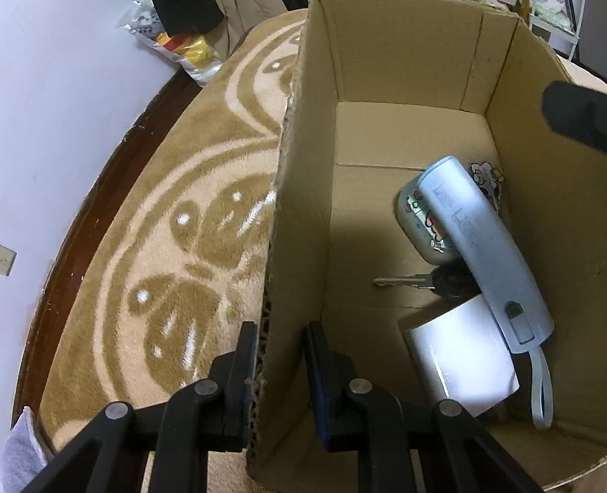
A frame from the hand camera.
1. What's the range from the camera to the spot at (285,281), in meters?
approximately 0.092m
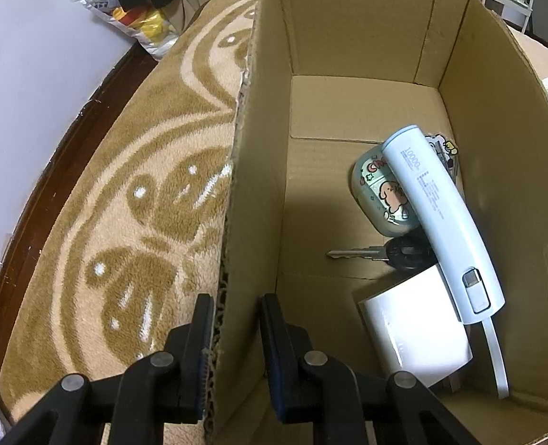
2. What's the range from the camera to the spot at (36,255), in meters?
approximately 0.785m
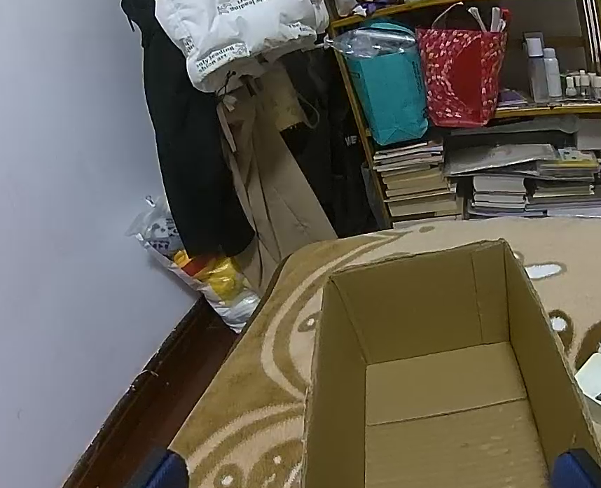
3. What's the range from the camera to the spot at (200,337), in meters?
approximately 1.348m
